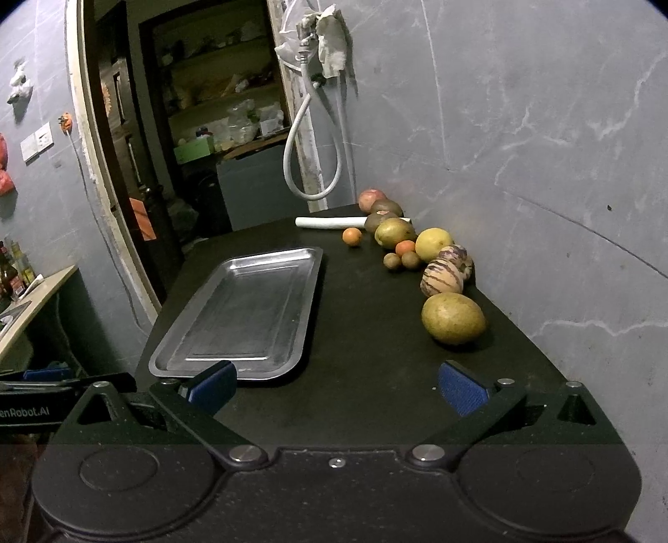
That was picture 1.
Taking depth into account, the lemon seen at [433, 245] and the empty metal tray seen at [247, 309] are 0.283 m apart.
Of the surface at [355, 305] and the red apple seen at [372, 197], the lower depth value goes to the surface at [355, 305].
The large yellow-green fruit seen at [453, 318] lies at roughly 0.288 m from the camera.
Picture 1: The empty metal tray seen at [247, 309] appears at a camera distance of 0.443 m.
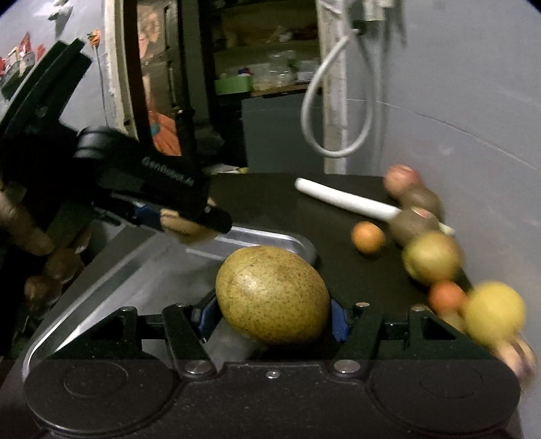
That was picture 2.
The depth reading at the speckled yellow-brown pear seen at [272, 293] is 0.106 m.
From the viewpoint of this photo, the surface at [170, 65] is 1.261 m away.
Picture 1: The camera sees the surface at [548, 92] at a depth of 0.180 m.
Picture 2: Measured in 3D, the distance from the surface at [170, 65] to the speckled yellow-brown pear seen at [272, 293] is 1.632 m.
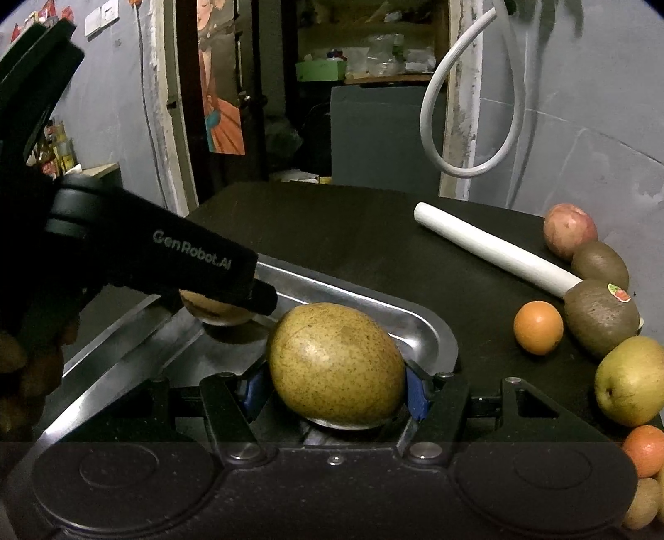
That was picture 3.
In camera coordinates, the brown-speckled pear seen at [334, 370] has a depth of 0.110 m.
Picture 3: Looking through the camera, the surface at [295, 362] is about 0.114 m away.
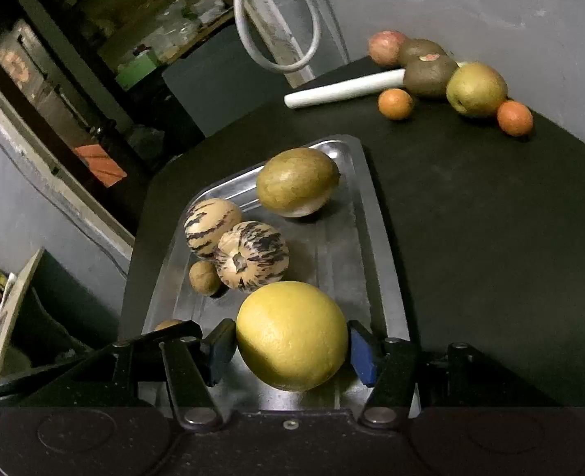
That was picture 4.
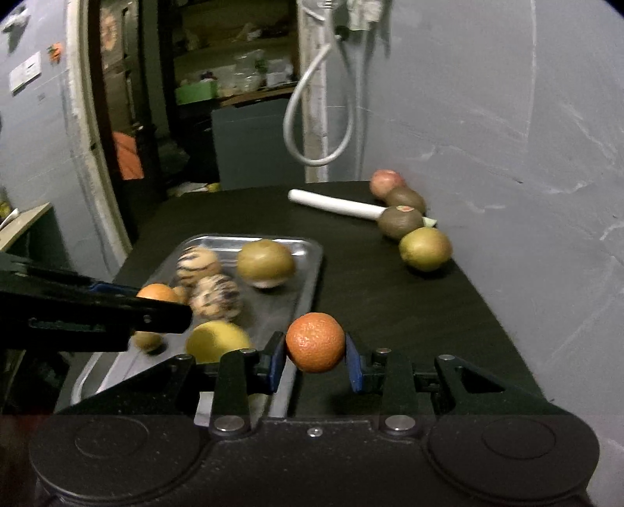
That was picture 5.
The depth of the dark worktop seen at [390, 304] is 0.300 m.
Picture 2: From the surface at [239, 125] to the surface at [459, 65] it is 1.519 m.
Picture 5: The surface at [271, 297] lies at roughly 0.314 m from the camera.
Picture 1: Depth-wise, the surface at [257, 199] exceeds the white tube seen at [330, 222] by 0.701 m.
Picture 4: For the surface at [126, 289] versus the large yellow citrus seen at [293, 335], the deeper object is the surface at [126, 289].
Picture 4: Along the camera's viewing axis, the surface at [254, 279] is 0.189 m out.
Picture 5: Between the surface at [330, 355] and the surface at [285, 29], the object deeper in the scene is the surface at [285, 29].
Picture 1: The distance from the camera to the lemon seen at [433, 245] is 0.424 m.
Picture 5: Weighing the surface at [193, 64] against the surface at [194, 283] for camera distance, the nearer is the surface at [194, 283].
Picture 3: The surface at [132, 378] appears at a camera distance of 0.164 m.
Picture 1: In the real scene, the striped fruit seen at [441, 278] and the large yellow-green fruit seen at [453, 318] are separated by 0.076 m, point to point.
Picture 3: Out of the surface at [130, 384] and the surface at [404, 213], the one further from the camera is the surface at [404, 213].
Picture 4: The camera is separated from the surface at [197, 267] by 0.235 m.
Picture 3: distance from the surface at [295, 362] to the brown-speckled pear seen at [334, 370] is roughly 0.016 m
